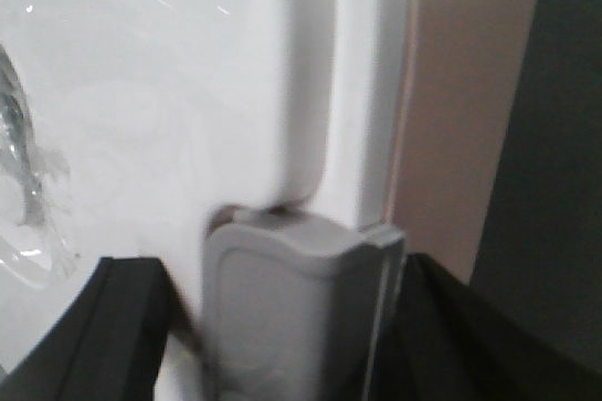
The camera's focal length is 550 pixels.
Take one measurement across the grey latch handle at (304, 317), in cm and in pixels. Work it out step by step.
Real size ≈ 3.3 cm
Edge pixels: (202, 316), (390, 319)
Size in the image = sqrt((390 - 202)^2 + (319 - 316)^2) = 188 px
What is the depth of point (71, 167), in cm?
13.2
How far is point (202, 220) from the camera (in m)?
0.10
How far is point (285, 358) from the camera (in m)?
0.09
